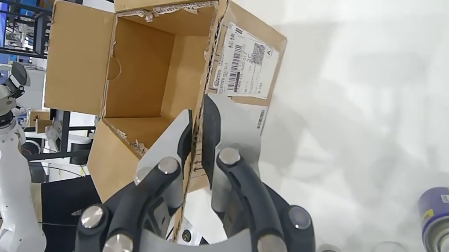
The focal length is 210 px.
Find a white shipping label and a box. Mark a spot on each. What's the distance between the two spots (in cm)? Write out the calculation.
White shipping label: pixel (248, 63), depth ≈ 25.7 cm
Box: pixel (141, 63), depth ≈ 48.6 cm
Offset in the image plane ≈ 20.6 cm
Depth offset = 48.6 - 25.7 = 22.9 cm
Straight-line distance = √(offset in the image plane² + depth offset²) = √(20.6² + 22.9²) = 30.8 cm
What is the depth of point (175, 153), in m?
0.092
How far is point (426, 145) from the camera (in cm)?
20.3
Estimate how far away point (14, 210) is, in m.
0.515
